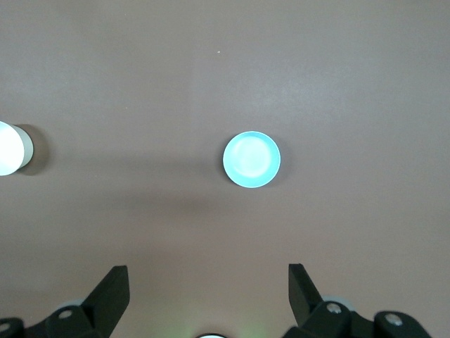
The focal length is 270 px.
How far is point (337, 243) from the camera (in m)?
0.639
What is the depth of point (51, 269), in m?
0.689
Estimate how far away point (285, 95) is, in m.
0.584
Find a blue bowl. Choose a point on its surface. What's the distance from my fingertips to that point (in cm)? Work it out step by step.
Where the fingertips would meet: at (208, 269), depth ≈ 16.4 cm
Blue bowl: at (252, 158), depth ≈ 60.4 cm
Ahead = object depth - fingertip depth = 60.4 - 16.4 = 44.0 cm
Right of the fingertips ≈ 6.7 cm
Down from the fingertips ≈ -8.5 cm
Straight-line distance = √(ahead² + right² + down²) = √(44.0² + 6.7² + (-8.5)²) = 45.3 cm
